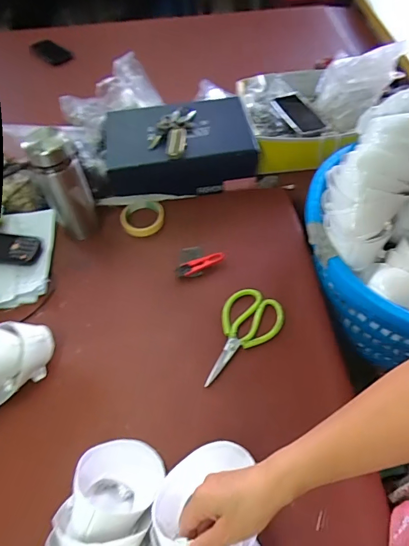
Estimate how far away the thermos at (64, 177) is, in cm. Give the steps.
Edge pixels: (39, 129), (86, 239)
True span across the line of sight ≈ 23.2 cm
Span in pixels = √((86 - 39)² + (239 - 129)²) = 120 px
Focal length ≈ 400 px
Depth = focal length · true span / span in pixels = 400 · 23.2 / 120 = 77.3 cm
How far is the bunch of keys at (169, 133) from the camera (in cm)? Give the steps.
Edge pixels: (187, 109), (170, 158)
True span across the line of sight ≈ 11.2 cm
Span in pixels = √((187 - 170)² + (158 - 109)²) = 52 px
Depth = focal length · true span / span in pixels = 400 · 11.2 / 52 = 86.2 cm
